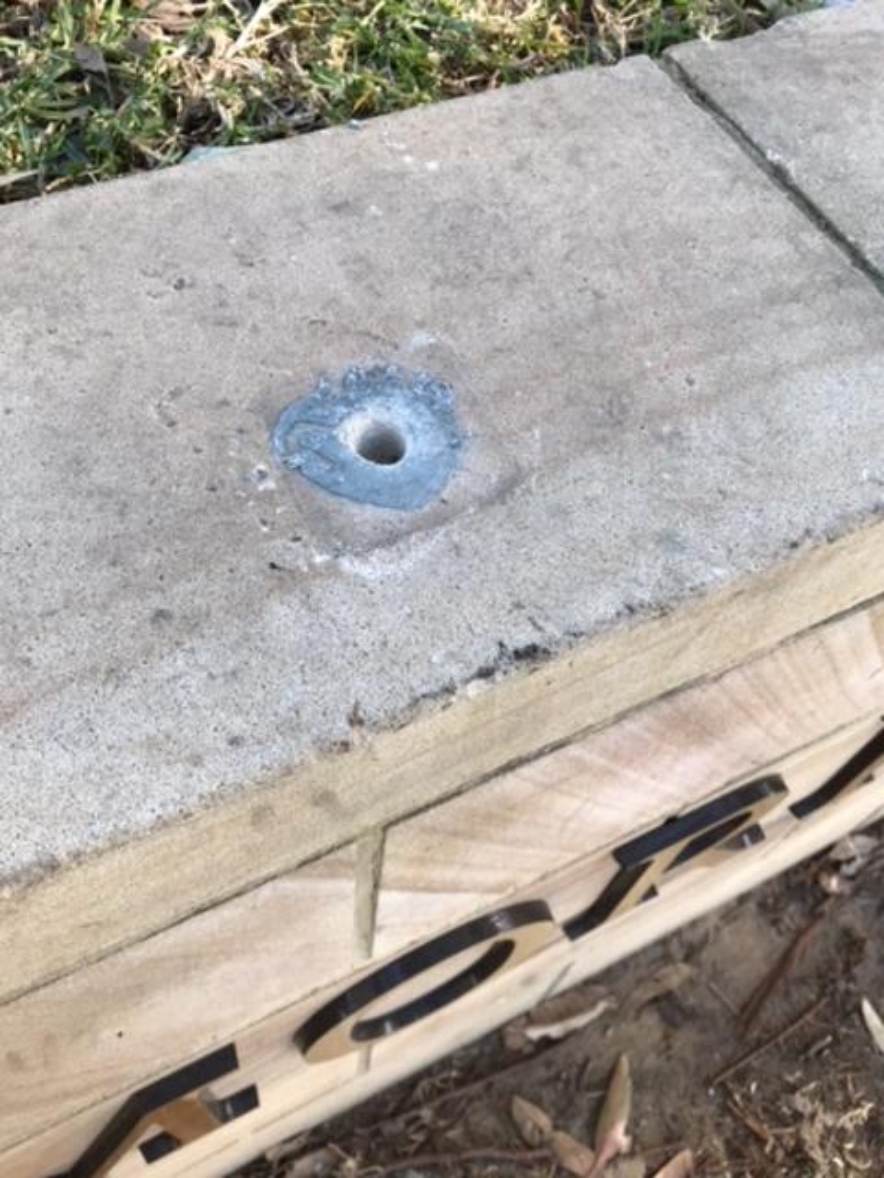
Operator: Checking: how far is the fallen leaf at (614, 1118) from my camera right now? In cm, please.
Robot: 116.0cm or so.
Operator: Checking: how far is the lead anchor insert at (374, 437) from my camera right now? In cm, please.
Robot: 73.1cm or so.
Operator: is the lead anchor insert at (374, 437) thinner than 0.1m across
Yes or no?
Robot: yes
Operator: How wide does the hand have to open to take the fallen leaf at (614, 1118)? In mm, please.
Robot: It's about 17mm across.
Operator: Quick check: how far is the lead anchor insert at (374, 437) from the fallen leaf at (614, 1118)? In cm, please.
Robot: That's roughly 56.8cm.
